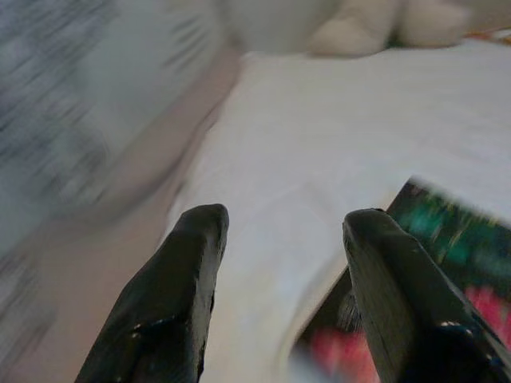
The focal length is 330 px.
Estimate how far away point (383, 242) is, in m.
0.076
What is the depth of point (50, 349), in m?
0.201
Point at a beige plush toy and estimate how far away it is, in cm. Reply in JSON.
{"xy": [362, 27], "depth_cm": 95.5}
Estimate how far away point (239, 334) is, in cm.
22.5
